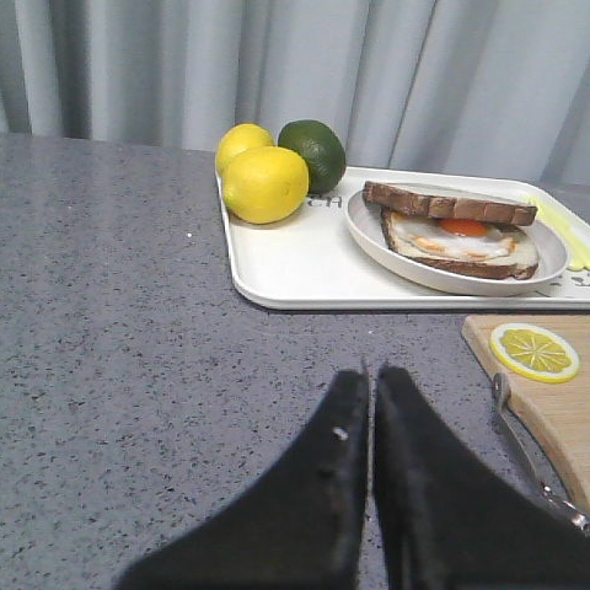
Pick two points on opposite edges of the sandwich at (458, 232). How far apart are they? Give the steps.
Actual span ≈ 14.0 cm
Opposite edges: (381, 218), (535, 246)
Apparent span = √((535 − 381)² + (246 − 218)²) = 157 px
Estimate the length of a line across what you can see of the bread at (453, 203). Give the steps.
Actual span ≈ 15.5 cm
Opposite edges: (362, 196), (536, 211)
Apparent span = √((536 − 362)² + (211 − 196)²) = 175 px
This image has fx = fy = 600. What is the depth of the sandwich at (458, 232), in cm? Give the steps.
Depth = focal length × actual span / apparent span = 600 × 14.0 / 157 = 53.5 cm
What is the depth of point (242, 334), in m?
0.387
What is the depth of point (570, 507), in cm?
30.5
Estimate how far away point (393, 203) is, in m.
0.507
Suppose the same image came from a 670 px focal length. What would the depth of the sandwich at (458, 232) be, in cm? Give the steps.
Depth = focal length × actual span / apparent span = 670 × 14.0 / 157 = 59.7 cm
